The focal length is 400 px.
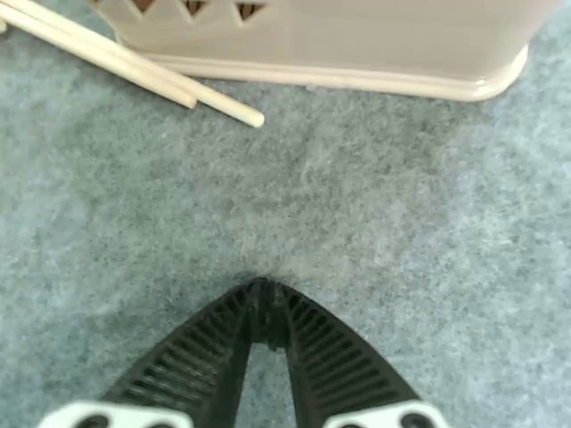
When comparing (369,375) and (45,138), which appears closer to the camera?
(369,375)

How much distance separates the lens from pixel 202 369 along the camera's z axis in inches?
3.69

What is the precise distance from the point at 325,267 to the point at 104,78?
4.66 inches

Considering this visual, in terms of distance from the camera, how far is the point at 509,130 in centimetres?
14.9

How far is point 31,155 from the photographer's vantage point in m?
0.167

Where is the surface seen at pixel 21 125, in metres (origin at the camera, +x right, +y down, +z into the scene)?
(-0.108, -0.035, 0.170)

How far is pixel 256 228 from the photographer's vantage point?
0.502 feet

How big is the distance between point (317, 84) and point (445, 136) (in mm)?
52

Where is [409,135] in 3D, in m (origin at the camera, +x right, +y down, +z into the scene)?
(0.048, -0.028, 0.152)

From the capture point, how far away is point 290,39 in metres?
0.144

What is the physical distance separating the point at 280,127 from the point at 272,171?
0.059 feet

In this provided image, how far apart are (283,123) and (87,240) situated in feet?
0.290

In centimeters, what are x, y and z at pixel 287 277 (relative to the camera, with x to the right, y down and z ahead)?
(0.2, 2.5, 14.9)

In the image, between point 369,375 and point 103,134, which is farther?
point 103,134

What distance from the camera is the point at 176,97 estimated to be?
0.158m

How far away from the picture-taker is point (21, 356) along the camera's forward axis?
154mm

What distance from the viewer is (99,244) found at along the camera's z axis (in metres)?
0.158

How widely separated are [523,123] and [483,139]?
0.050ft

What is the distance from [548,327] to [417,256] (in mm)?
48

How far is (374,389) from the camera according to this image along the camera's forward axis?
0.284 ft

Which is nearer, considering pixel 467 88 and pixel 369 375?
pixel 369 375
